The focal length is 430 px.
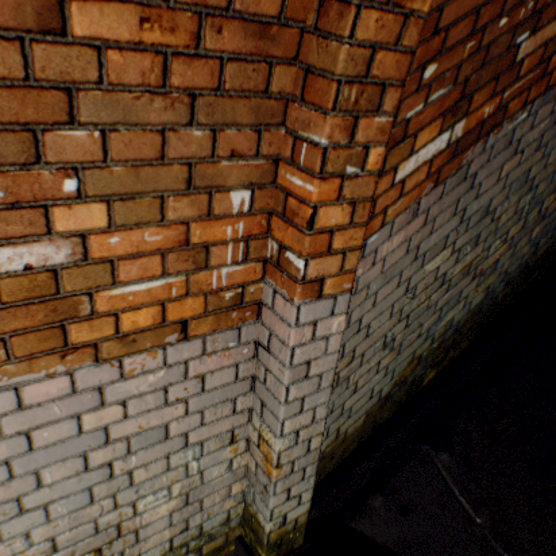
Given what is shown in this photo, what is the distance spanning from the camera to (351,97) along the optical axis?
48.5 inches

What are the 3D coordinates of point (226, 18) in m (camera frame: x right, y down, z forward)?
(-0.13, -0.65, 1.10)

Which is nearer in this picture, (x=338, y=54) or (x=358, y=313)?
(x=338, y=54)

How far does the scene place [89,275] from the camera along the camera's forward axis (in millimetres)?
1249

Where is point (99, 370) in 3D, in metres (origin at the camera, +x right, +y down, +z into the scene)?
(-0.60, 0.31, 1.41)

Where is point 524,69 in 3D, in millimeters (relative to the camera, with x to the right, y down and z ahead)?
(1131, -955, 2064)

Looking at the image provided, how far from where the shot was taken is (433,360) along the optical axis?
9.23 feet

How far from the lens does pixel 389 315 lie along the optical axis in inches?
90.2

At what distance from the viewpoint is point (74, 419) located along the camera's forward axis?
143 centimetres

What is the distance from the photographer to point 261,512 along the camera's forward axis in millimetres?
2059

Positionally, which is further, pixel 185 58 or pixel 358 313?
pixel 358 313

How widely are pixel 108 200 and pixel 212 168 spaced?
1.05 ft

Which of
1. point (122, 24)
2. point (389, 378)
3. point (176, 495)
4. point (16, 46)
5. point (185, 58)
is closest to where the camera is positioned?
point (16, 46)

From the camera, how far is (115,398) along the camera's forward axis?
4.89 feet

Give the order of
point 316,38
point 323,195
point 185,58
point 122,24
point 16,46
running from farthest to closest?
1. point 323,195
2. point 316,38
3. point 185,58
4. point 122,24
5. point 16,46

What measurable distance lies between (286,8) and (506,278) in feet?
7.95

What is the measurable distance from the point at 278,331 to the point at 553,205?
7.51 feet

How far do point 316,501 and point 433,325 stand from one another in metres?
1.26

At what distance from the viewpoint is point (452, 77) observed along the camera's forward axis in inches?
70.3

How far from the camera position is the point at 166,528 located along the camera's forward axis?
6.37 ft

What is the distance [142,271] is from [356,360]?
4.43 ft

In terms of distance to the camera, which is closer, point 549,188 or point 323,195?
point 323,195

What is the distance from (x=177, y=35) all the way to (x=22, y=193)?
1.77ft
